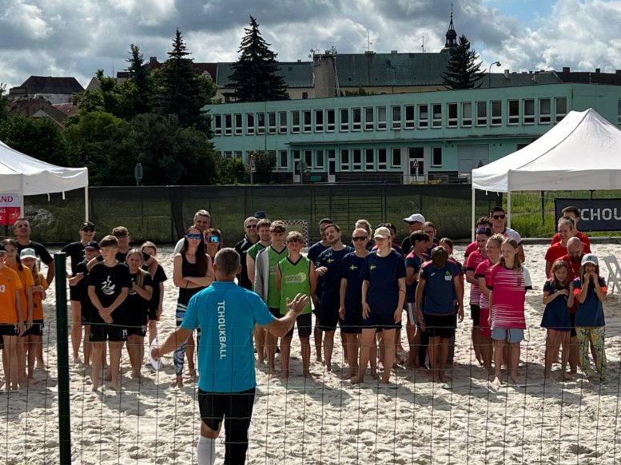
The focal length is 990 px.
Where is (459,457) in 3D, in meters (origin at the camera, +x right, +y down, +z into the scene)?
(1.10, 1.65, 7.23)

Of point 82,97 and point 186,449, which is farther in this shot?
point 82,97

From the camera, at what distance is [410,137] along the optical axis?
6306 cm

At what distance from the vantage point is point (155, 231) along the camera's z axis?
25.4m

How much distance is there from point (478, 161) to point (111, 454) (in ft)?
183

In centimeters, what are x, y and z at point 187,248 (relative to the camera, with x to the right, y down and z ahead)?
(-121, 16, 971)

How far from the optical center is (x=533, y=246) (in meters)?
23.4

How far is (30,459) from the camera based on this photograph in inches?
282

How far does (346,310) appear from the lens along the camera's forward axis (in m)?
9.67

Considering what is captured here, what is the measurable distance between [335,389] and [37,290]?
3037 millimetres

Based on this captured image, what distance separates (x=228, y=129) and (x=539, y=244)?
50.9 meters

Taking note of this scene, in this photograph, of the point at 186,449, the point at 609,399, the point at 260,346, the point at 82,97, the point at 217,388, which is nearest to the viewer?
the point at 217,388

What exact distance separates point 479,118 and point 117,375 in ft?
174

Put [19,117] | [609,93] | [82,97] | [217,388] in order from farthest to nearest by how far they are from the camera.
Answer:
[82,97] > [609,93] > [19,117] > [217,388]

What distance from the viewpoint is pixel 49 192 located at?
1550 centimetres

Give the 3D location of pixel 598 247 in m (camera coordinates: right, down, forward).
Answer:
(6.67, 0.34, 22.88)

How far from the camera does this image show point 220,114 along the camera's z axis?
7317cm

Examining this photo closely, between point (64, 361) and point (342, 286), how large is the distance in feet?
16.8

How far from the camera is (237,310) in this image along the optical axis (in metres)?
6.05

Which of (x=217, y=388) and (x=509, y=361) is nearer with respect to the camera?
(x=217, y=388)

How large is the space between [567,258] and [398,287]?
1.97 meters

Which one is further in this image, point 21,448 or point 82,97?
point 82,97

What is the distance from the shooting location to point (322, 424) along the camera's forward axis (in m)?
8.07
